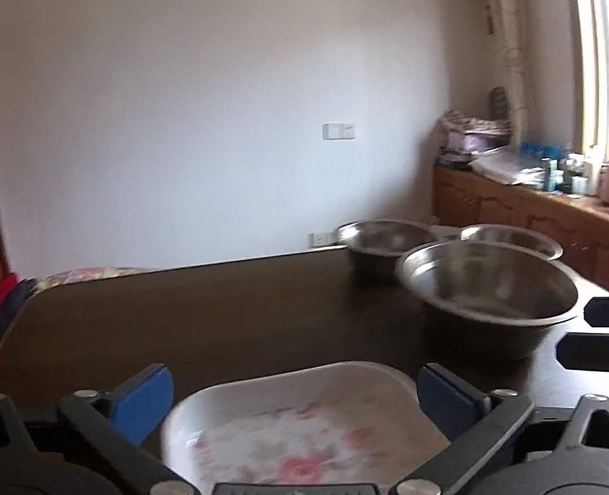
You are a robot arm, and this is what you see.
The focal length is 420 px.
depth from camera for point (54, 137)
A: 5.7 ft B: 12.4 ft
A
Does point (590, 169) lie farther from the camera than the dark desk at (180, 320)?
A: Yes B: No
A
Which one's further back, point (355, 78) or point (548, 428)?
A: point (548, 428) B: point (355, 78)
B
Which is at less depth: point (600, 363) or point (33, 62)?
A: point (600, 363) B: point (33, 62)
A
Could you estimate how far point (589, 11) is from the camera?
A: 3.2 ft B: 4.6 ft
B
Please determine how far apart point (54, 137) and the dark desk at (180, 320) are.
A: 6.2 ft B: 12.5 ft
A
